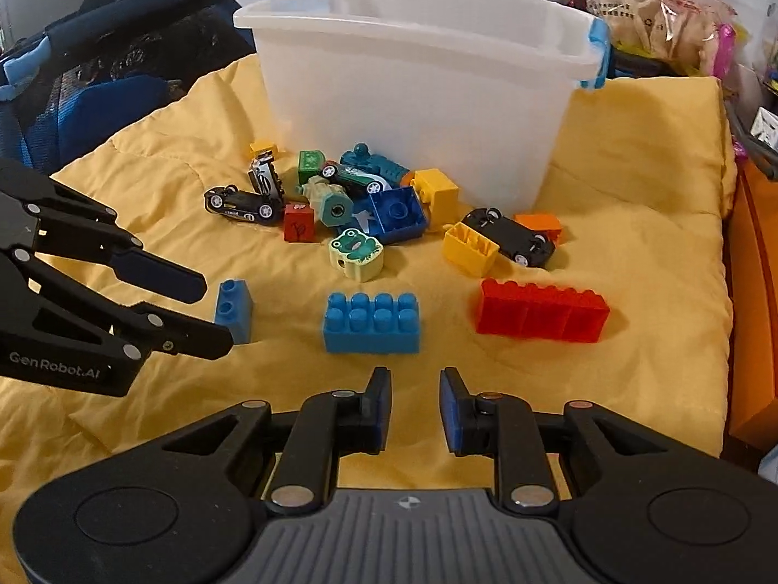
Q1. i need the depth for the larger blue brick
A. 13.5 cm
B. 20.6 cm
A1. B.

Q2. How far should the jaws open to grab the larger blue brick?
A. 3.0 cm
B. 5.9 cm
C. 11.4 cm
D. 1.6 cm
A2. A.

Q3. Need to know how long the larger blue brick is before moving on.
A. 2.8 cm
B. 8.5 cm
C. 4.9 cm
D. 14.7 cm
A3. C.

